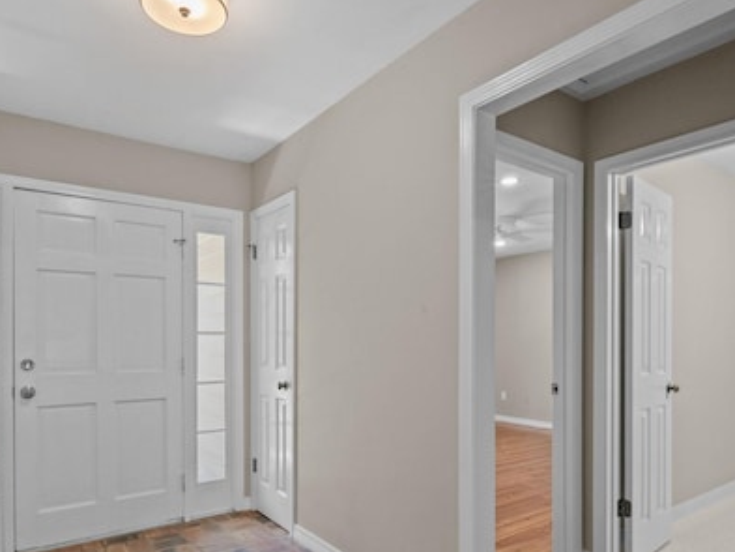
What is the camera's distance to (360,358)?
106 inches

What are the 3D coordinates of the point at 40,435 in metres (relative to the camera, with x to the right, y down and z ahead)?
(-1.94, 0.95, 2.94)

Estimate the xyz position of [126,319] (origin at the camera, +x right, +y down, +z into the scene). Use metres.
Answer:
(-1.56, 0.29, 3.29)

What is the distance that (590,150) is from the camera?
3.01m

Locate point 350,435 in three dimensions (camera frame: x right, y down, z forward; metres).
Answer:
(-0.09, 0.86, 2.72)

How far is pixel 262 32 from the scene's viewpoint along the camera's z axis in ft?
7.70

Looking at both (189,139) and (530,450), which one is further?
(530,450)

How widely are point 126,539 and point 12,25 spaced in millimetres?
2813

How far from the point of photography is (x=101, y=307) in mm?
3208

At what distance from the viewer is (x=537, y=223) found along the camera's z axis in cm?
616

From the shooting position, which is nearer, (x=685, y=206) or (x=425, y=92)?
(x=425, y=92)

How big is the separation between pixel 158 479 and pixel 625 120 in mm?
3527

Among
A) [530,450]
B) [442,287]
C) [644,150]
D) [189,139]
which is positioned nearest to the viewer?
[442,287]

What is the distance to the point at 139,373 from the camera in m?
3.29

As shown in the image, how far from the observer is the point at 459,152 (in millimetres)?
2198

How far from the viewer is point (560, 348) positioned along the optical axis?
291 centimetres

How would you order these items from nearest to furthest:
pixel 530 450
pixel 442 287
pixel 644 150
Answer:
pixel 442 287 → pixel 644 150 → pixel 530 450

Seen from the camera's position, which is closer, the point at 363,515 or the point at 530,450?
the point at 363,515

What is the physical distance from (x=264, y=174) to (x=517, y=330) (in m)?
5.44

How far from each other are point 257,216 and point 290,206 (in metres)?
0.50

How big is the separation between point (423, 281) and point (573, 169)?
1.23 metres

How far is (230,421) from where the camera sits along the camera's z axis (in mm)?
3621

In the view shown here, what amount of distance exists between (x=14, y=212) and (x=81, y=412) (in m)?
1.24
